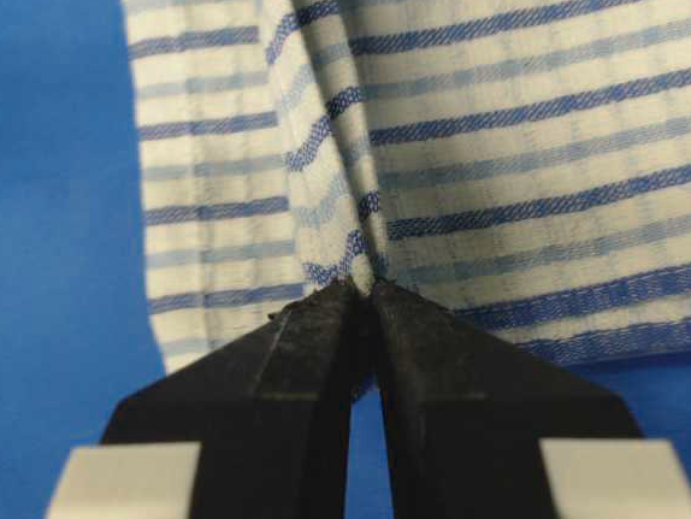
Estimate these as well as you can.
### Estimate how far from the lens the surface at x=68, y=375 is. (Unit: cm)
22.4 cm

### Is the separation between the surface at x=80, y=287 and the camera under 47 cm? Answer yes or no.
Yes

### I need the actual distance from the surface at x=80, y=287 to the surface at x=489, y=98, not the on-screen one. (Unit: cm)
12.6 cm

### How far off is the surface at x=660, y=98 from whoever took this picture (cm)?
18.8 cm

### I need to know: is the surface at x=551, y=136 over 9 cm from the camera? Answer yes or no.
Yes

